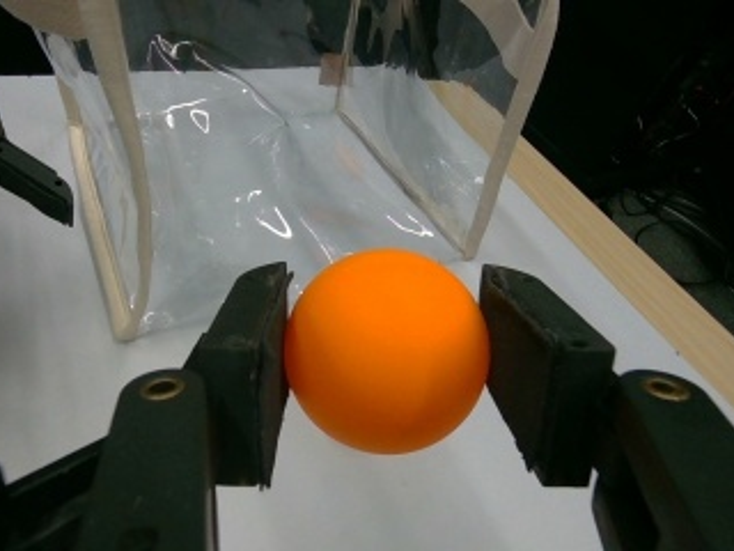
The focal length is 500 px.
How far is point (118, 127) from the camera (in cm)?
17.8
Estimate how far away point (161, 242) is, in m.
0.322
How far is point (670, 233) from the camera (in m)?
1.591
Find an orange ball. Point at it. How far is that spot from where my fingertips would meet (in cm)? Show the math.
Where the fingertips would meet: at (382, 303), depth ~ 11.2 cm
Orange ball: at (386, 345), depth ~ 8.0 cm
Ahead = object depth - fingertip depth = 8.0 - 11.2 = -3.2 cm
Right of the fingertips ~ -0.2 cm
Down from the fingertips ~ 0.5 cm
Total distance = sqrt(ahead**2 + right**2 + down**2) = sqrt((-3.2)**2 + (-0.2)**2 + 0.5**2) = 3.2 cm
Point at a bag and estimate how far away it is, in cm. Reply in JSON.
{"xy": [278, 120], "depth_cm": 42.6}
